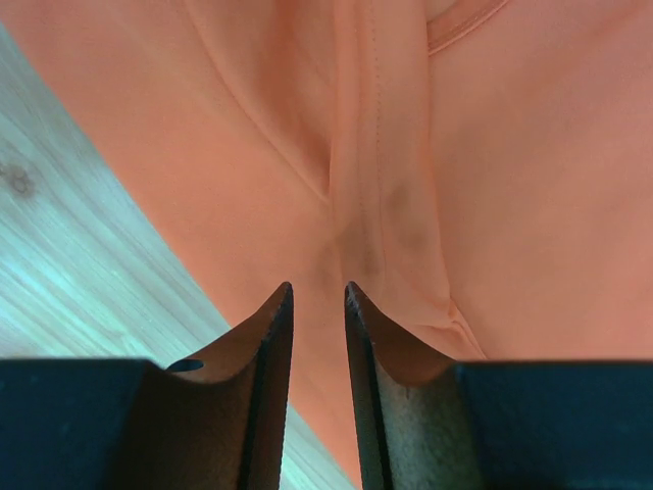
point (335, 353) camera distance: 0.197m.
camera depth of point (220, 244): 0.181m.
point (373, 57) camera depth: 0.140m.
